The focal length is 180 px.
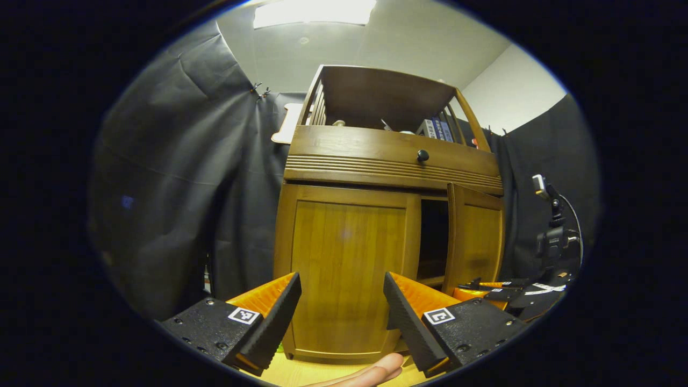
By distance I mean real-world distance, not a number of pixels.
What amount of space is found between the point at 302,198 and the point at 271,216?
45.8 centimetres

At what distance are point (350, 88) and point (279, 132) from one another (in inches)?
15.93

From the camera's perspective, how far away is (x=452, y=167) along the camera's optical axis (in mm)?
327

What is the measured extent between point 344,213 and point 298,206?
8.2 centimetres

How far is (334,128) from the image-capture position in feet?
1.14

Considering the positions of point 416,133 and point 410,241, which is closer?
point 410,241

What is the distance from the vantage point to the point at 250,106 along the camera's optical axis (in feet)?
2.33

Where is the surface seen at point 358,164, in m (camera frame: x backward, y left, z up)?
(-0.319, -0.030, 0.067)

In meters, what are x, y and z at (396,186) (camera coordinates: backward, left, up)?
(-0.311, -0.101, 0.020)

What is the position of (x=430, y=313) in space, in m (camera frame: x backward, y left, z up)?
(-0.062, -0.047, -0.072)

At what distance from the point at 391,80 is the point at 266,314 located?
0.77m

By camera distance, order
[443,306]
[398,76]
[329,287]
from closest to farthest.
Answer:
1. [443,306]
2. [329,287]
3. [398,76]

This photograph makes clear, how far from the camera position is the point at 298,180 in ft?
1.02

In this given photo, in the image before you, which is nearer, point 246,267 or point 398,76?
point 398,76

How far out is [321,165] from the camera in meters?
0.32

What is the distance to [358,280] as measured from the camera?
0.27 metres

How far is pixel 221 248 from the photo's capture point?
0.53 meters

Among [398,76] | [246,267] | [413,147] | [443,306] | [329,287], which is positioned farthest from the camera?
[246,267]

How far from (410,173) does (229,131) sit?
2.379 feet

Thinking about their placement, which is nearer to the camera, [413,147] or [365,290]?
[365,290]

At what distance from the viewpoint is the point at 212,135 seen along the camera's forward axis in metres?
0.48

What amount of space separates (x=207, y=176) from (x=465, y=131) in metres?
1.36

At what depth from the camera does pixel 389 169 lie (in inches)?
12.54
